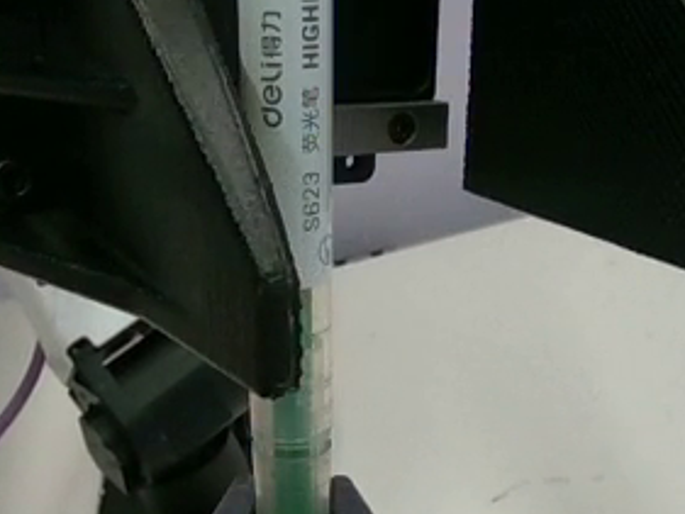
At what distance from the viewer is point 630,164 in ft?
0.456

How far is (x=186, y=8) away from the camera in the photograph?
0.328ft

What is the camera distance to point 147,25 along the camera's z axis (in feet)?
0.322

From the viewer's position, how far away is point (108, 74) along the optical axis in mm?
111

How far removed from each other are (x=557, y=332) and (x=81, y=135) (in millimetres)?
528

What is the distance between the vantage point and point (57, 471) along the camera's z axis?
2.034ft

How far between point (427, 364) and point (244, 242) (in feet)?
1.785

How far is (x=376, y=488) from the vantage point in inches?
21.50

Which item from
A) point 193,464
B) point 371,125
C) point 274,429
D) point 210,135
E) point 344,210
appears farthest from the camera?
point 344,210

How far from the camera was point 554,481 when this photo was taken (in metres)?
0.519

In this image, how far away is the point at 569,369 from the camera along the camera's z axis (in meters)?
0.587

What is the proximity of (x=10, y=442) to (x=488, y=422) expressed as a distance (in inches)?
13.16

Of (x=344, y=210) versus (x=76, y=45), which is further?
(x=344, y=210)

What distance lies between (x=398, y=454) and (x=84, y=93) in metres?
0.477

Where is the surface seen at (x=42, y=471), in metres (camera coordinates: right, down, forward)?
(-0.201, 0.143, 0.624)

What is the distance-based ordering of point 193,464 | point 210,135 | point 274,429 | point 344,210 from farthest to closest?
point 344,210 → point 193,464 → point 274,429 → point 210,135

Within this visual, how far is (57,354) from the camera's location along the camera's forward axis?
1.531 ft

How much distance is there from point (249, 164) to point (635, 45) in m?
0.069

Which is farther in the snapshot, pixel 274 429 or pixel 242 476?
pixel 242 476

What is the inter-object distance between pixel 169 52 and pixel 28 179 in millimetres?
51

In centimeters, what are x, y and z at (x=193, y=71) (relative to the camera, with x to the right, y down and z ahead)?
(-1.5, -1.8, 9.6)

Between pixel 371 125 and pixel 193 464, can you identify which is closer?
pixel 371 125

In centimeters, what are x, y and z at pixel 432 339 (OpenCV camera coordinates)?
(6.0, 5.6, 64.5)
